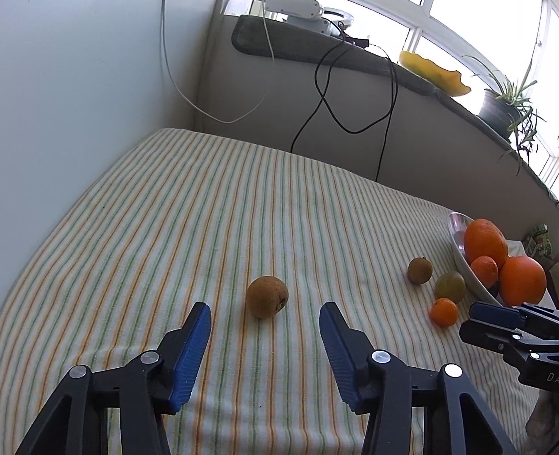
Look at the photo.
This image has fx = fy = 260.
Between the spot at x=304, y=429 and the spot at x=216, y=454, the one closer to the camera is the spot at x=216, y=454.
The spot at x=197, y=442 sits 85 millimetres from the camera.
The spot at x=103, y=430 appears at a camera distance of 44 millimetres.
